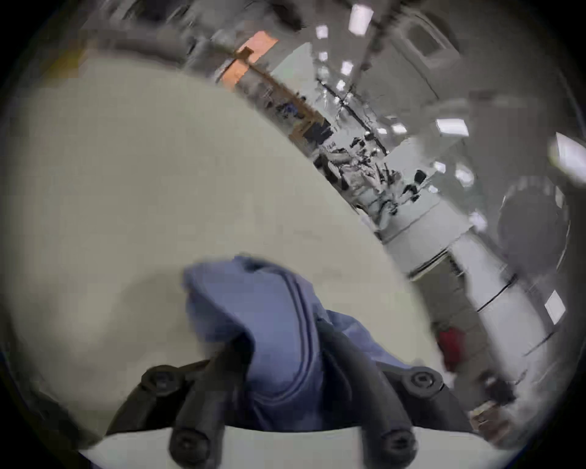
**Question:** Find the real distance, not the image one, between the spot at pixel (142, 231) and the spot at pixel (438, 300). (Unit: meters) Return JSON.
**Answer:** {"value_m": 1.46}

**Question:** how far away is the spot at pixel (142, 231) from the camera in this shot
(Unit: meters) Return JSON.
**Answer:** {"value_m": 0.12}

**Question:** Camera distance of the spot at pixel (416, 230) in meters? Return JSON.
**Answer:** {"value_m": 2.86}

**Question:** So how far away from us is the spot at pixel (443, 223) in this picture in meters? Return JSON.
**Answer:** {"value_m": 2.36}

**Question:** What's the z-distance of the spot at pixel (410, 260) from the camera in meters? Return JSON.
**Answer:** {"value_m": 2.59}

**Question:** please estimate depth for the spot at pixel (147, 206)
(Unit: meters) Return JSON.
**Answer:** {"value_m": 0.13}

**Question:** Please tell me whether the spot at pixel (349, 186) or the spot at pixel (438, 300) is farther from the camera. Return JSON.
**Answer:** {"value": "spot at pixel (349, 186)"}

